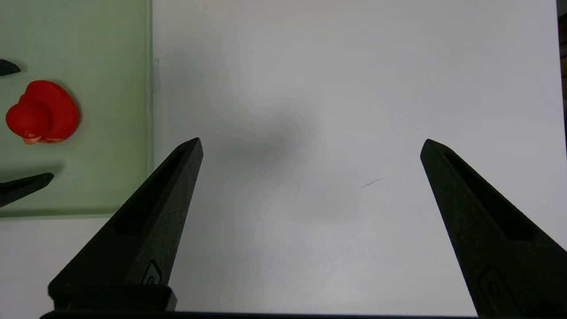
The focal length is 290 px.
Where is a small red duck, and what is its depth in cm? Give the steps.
Position in the image: (42, 111)
Edges: (25, 141), (65, 91)
Size in the image = √((65 - 25)² + (141 - 91)²) = 64 px
True size ≈ 5.0 cm
Depth = focal length × true size / size in the image = 290 × 5.0 / 64 = 22.7 cm
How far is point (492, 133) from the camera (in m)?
0.28
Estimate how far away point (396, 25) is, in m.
0.28
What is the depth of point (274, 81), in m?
0.27
